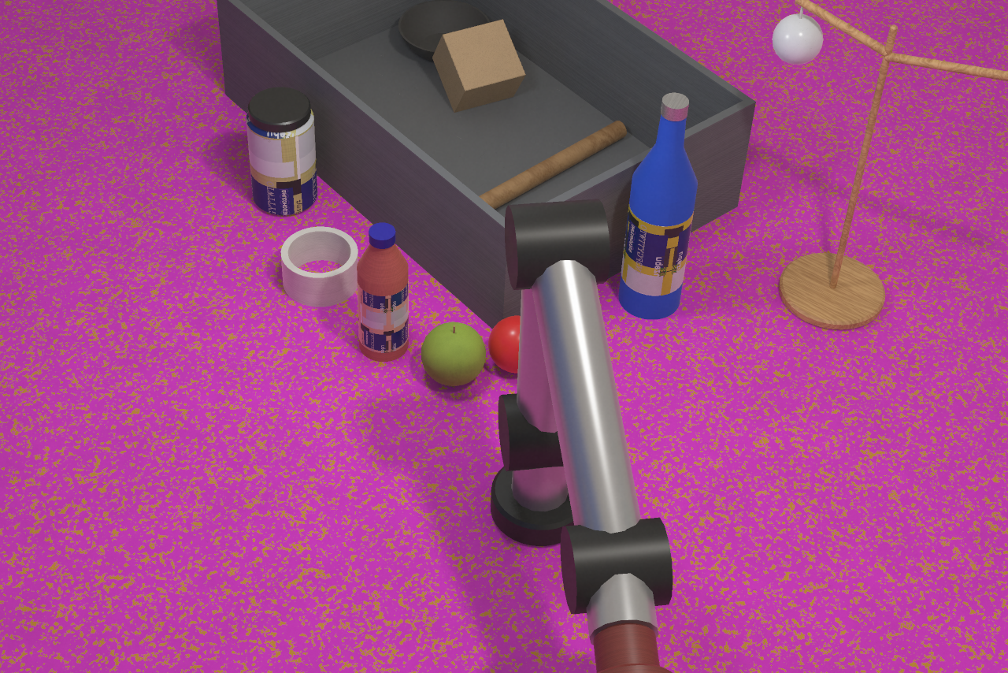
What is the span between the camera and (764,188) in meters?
2.28

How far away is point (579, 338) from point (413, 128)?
840mm

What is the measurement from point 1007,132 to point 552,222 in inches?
41.21

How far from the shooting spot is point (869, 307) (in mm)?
2100

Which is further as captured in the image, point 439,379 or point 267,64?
point 267,64

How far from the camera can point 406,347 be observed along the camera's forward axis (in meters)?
2.03

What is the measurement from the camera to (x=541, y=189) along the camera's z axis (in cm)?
225.3

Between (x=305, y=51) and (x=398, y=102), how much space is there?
0.16 metres

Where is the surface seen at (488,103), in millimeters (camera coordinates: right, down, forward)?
(-21, -322, 2380)

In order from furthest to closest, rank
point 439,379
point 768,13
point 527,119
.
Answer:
point 768,13, point 527,119, point 439,379

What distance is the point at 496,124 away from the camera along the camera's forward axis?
234.7 cm

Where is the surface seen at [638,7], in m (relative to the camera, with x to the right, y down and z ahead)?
(0.200, -0.491, 2.568)

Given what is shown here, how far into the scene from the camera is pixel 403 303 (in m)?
1.97

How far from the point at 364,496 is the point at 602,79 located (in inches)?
29.78

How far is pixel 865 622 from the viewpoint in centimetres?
178.1

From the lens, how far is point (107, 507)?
1851mm

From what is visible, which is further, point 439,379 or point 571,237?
point 439,379
